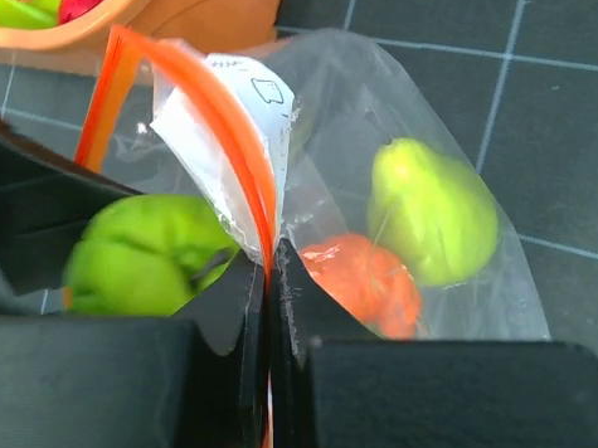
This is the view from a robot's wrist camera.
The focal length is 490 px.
the point at (218,135) depth estimate (m): 0.118
dist the point at (209,317) to the point at (62,88) (m): 0.413
the point at (578,259)-to-point at (120,168) depth gap (m): 0.088
closer to camera (the point at (507,319) vs the point at (62,88)): point at (507,319)
measured depth of the point at (237,305) (m): 0.095
estimated depth of the point at (209,317) (m): 0.087
spatial distance the point at (578,259) to the point at (218,135) (m): 0.261
